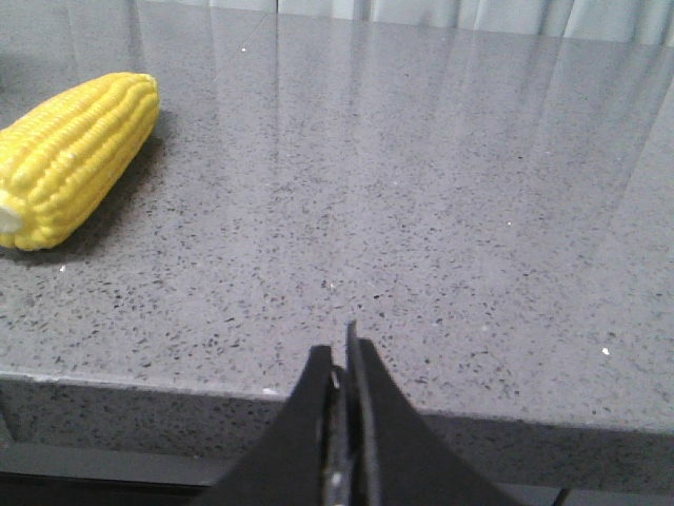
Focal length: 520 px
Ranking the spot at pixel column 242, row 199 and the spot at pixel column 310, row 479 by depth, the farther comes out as the spot at pixel column 242, row 199.
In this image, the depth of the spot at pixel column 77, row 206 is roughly 0.23 meters.
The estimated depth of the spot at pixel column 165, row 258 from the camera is 0.24 meters.
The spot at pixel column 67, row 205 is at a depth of 0.22 meters.
